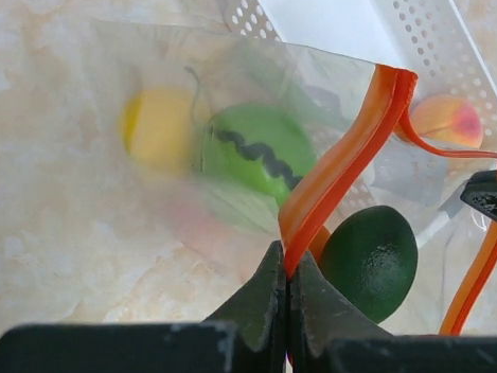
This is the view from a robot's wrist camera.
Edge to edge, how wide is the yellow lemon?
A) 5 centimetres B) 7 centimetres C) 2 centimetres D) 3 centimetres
B
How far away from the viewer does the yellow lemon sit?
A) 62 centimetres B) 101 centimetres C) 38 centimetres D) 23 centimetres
C
